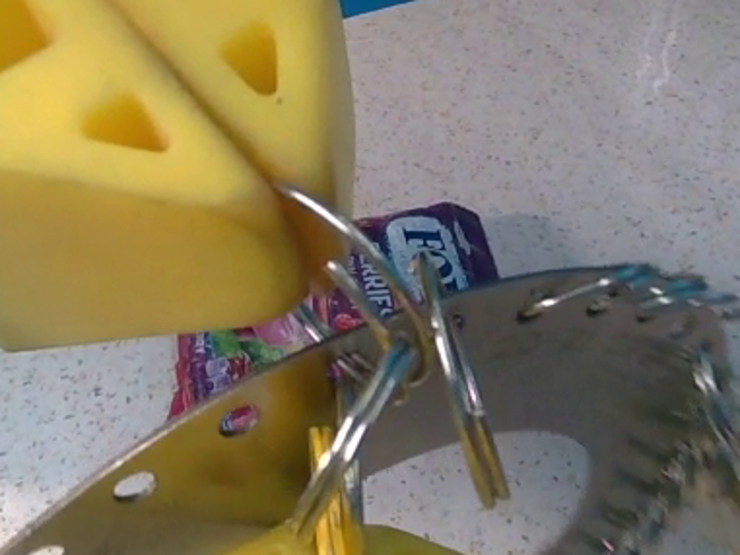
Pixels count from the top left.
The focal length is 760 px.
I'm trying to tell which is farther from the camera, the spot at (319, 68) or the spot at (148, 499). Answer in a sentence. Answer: The spot at (148, 499) is the more distant one.
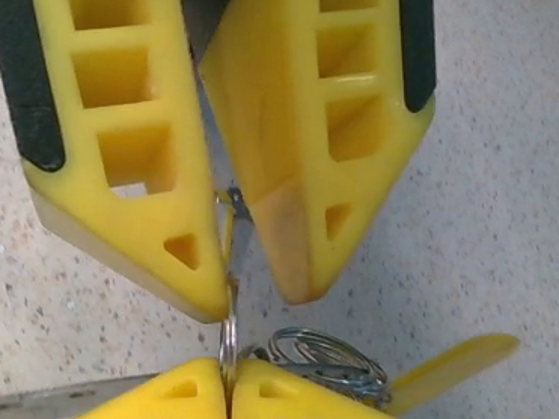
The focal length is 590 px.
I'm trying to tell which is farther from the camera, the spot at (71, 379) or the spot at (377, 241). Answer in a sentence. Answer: The spot at (377, 241) is the more distant one.
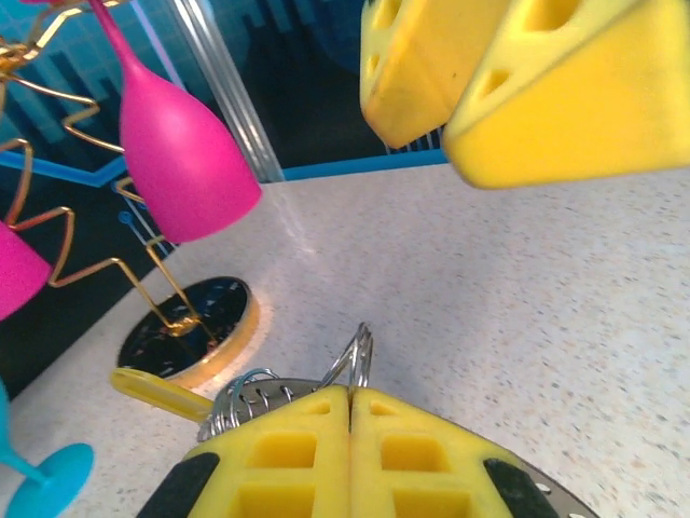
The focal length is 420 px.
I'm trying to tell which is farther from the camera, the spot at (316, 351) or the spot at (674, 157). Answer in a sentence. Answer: The spot at (316, 351) is the more distant one.
